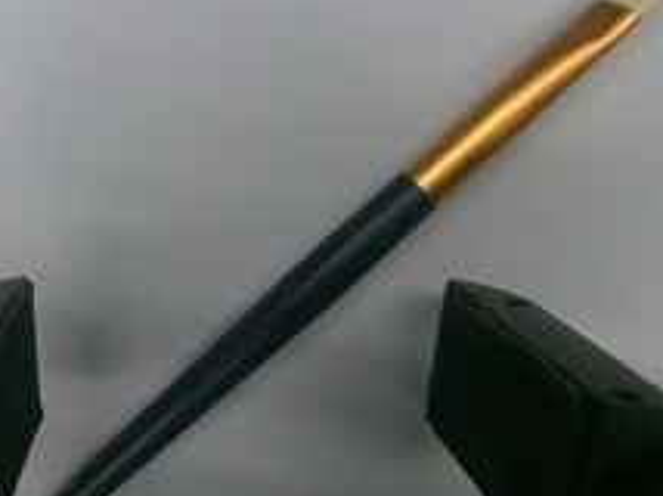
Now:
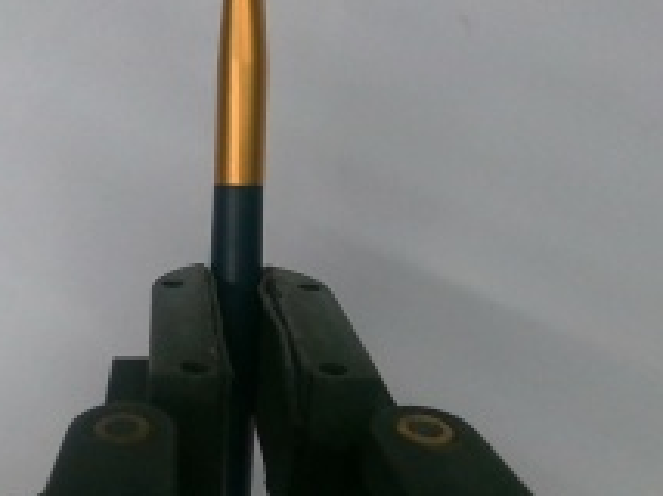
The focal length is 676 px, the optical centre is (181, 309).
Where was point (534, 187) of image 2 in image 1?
[472, 67]
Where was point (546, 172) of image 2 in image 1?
[485, 40]
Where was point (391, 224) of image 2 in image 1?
[291, 174]
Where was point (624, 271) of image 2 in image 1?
[614, 154]
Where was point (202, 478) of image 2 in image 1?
on the gripper
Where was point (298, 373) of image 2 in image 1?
on the gripper
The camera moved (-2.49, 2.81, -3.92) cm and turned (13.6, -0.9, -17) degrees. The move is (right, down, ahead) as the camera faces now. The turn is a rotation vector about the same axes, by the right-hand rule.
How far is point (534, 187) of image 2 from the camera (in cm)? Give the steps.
In image 1: (472, 67)
Lens distortion: small
Without the rotation = (472, 67) rotated by (-13.6, 0.9, 17) degrees = (506, 326)
Disparity in y = 326 - 187 = 139 px
Pixels from centre = 326 - 309 = 17 px
Depth = (focal length * move down - pixels from centre * move ahead) / disparity = (676 * 2.81 - 17 * (-3.92)) / 139 = (1899.56 - (-66.64)) / 139 = 1966.2 / 139 = 14.1 cm
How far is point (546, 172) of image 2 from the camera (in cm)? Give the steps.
In image 1: (485, 40)
Lens distortion: small
Without the rotation = (485, 40) rotated by (-13.6, 0.9, 17) degrees = (523, 305)
Disparity in y = 305 - 172 = 133 px
Pixels from centre = 305 - 309 = -4 px
Depth = (focal length * move down - pixels from centre * move ahead) / disparity = (676 * 2.81 - (-4) * (-3.92)) / 133 = (1899.56 - 15.68) / 133 = 1883.88 / 133 = 14.2 cm
